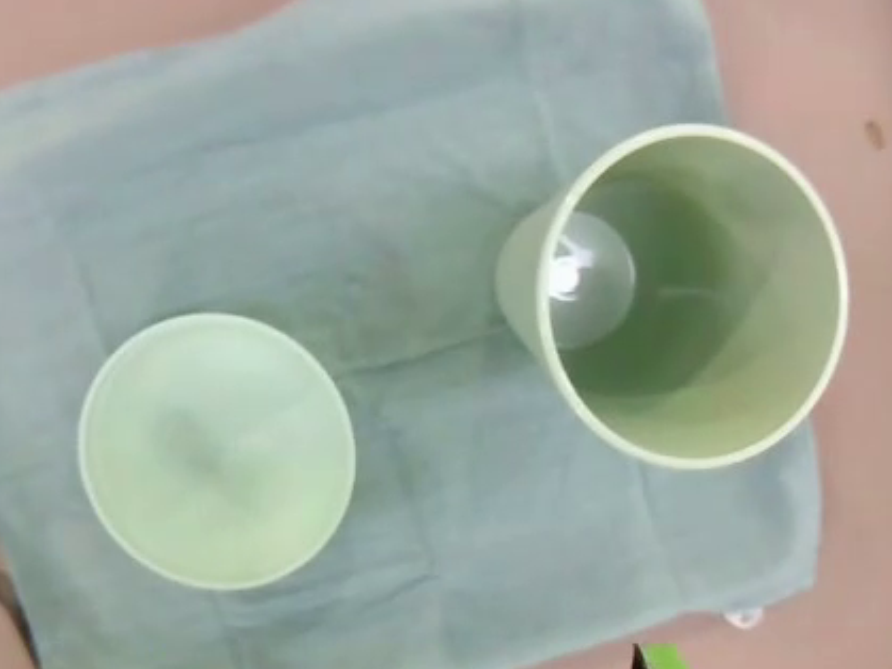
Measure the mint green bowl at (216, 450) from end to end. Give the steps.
Real size ≈ 11.4 cm
Endpoints: (217, 314), (217, 589)
Apparent size = 589 - 314 = 275 px
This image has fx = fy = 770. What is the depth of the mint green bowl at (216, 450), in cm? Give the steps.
Distance from the camera = focal length × real size / apparent size = 770 × 11.4 / 275 = 31.9 cm
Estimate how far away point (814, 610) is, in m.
0.406
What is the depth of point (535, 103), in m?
0.325
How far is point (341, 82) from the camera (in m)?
0.324
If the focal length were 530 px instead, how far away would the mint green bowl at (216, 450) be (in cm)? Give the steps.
Distance from the camera = focal length × real size / apparent size = 530 × 11.4 / 275 = 22.0 cm
